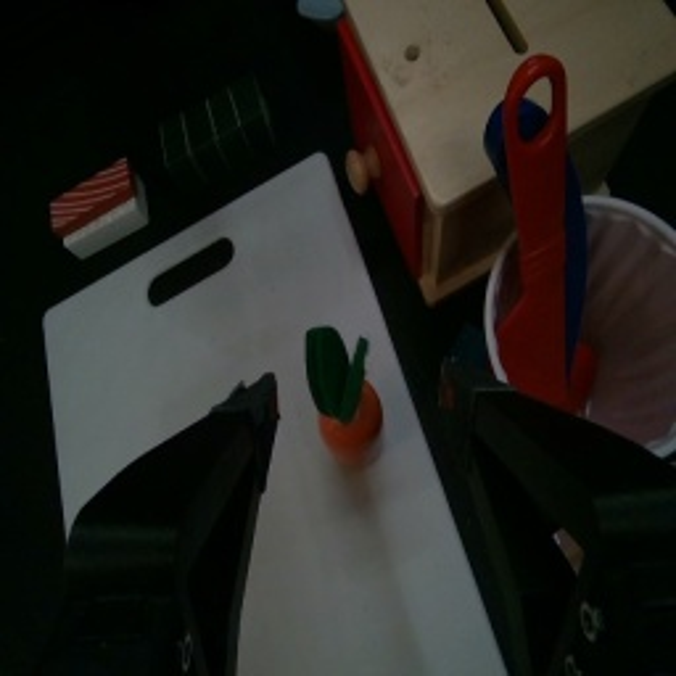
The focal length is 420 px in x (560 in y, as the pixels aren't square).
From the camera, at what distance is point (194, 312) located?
347 mm

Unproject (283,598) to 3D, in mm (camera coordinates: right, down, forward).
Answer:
(-38, 135, 283)

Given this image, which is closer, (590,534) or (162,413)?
(590,534)

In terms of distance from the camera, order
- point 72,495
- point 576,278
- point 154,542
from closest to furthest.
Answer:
point 154,542, point 576,278, point 72,495

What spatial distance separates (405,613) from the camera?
27.0 cm

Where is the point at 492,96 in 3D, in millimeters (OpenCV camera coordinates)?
(86, -101, 231)

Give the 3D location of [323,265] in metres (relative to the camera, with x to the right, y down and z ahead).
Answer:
(-0.013, -0.044, 0.341)

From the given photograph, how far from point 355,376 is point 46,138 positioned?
0.430 m

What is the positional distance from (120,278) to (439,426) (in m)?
0.289

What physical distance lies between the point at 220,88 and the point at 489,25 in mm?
271

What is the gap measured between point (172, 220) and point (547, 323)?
31.5 centimetres

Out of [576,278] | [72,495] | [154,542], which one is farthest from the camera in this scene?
[72,495]

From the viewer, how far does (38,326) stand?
0.369 metres

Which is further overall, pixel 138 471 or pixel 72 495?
pixel 72 495

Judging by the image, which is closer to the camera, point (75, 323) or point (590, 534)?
point (590, 534)

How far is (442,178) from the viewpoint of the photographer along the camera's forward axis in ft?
0.732

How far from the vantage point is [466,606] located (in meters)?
0.266

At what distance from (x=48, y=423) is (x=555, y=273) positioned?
383 millimetres

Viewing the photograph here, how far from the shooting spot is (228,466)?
0.096 metres

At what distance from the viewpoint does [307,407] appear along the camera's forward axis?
314 millimetres

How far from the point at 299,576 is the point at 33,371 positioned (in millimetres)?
270

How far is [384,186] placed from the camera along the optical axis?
0.305 metres

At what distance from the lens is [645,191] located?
12.80 inches
